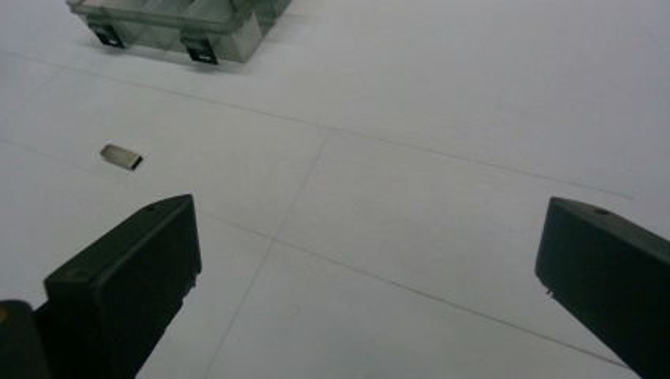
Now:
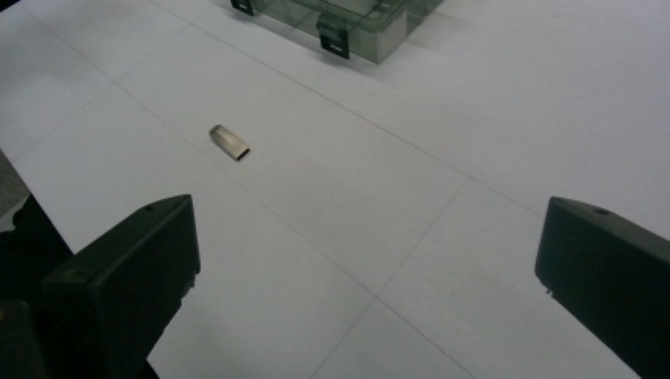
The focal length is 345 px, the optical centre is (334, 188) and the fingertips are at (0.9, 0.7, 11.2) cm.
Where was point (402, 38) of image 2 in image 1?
[259, 39]
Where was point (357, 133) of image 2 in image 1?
[236, 120]
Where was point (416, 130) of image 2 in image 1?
[284, 105]
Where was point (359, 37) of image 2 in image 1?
[221, 43]
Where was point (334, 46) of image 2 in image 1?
[202, 56]
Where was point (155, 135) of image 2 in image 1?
[44, 169]
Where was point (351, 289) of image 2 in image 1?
[253, 240]
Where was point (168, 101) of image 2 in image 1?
[52, 138]
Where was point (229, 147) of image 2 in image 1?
[122, 160]
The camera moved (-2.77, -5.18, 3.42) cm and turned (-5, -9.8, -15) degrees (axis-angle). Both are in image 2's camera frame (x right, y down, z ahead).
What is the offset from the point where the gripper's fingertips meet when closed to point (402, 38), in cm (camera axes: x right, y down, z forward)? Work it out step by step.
In image 1: (259, 39)
Lens distortion: small
Corrected for the turn = (259, 39) rotated by (5, 9.8, 15) degrees = (363, -3)
Parallax in y = -3 - 38 = -41 px
Pixels from centre = -3 - 188 = -191 px
Depth = (focal length * move down - pixels from centre * move ahead) / parallax = (345 * (-5.18) - (-191) * 3.42) / (-41) = (-1787.1 - (-653.22)) / (-41) = -1133.88 / (-41) = 27.7 cm
Right of the camera = (x - centre x) * depth / focal length = (402 - 334) * 27.7 / 345 = 5.5 cm
Down from the camera = (y - centre y) * depth / focal length = (38 - 188) * 27.7 / 345 = -12.0 cm
From the fingertips = (right, down, depth) - fingertips = (5.5, -12.0, 27.7) - (0.9, 0.7, 11.2) = (4.6, -12.7, 16.5) cm
Would the fingertips close on that exact spot? no
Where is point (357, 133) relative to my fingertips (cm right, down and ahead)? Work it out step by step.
In image 1: (236, 120)
Lens distortion: small
Corrected for the turn = (236, 120) rotated by (5, 9.8, 15) degrees = (320, 75)
Parallax in y = 75 - 133 = -58 px
Pixels from centre = 75 - 188 = -113 px
Depth = (focal length * move down - pixels from centre * move ahead) / parallax = (345 * (-5.18) - (-113) * 3.42) / (-58) = (-1787.1 - (-386.46)) / (-58) = -1400.64 / (-58) = 24.1 cm
Right of the camera = (x - centre x) * depth / focal length = (357 - 334) * 24.1 / 345 = 1.6 cm
Down from the camera = (y - centre y) * depth / focal length = (133 - 188) * 24.1 / 345 = -3.8 cm
From the fingertips = (right, down, depth) - fingertips = (1.6, -3.8, 24.1) - (0.9, 0.7, 11.2) = (0.7, -4.5, 12.9) cm
Would the fingertips close on that exact spot? no
